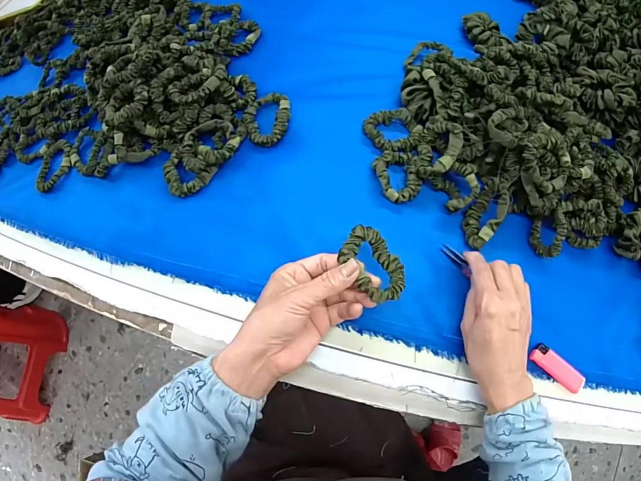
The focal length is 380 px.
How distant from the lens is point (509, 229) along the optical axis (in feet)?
1.358

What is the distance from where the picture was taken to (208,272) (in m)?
0.386

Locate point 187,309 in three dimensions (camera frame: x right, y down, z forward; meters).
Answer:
(-0.137, 0.068, 0.368)

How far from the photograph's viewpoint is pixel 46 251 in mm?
390

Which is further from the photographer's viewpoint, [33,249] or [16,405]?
[16,405]

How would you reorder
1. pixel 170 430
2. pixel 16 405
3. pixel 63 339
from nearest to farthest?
pixel 170 430 → pixel 16 405 → pixel 63 339

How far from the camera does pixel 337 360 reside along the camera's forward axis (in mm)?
350

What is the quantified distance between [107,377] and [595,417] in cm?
129.1

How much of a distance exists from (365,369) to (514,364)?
143 mm

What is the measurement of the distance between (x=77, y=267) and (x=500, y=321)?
46.0 cm

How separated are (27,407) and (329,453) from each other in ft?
3.752

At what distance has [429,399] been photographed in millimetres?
338

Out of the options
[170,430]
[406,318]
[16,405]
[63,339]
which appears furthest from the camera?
[63,339]

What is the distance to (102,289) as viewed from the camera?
1.230ft

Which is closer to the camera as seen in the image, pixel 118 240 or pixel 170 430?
pixel 170 430

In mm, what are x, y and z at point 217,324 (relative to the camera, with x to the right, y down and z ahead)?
(-103, 82, 362)

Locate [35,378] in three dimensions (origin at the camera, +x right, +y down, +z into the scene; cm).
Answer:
(-98.3, 42.9, 95.9)

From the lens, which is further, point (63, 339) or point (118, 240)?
point (63, 339)

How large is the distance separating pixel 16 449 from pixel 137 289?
1373mm

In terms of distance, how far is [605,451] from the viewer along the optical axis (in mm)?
992

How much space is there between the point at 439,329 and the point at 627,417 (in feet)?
0.985

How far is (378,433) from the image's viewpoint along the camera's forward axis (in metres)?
0.534

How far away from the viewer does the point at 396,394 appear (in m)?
0.341
